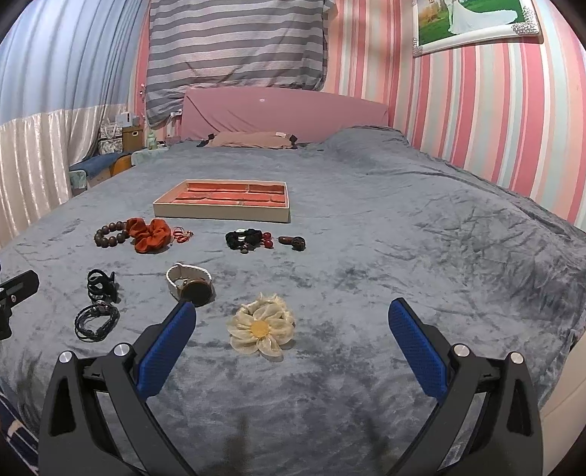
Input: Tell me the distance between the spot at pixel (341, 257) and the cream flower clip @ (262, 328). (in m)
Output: 0.224 m
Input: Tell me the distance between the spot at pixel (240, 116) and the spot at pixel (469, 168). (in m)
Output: 1.879 m
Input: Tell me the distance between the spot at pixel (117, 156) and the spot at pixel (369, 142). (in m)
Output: 2.200 m
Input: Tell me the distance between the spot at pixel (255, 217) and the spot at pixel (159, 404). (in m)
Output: 0.425 m
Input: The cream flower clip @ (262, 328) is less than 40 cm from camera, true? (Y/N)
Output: Y
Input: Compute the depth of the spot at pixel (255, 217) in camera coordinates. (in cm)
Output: 52.2 cm
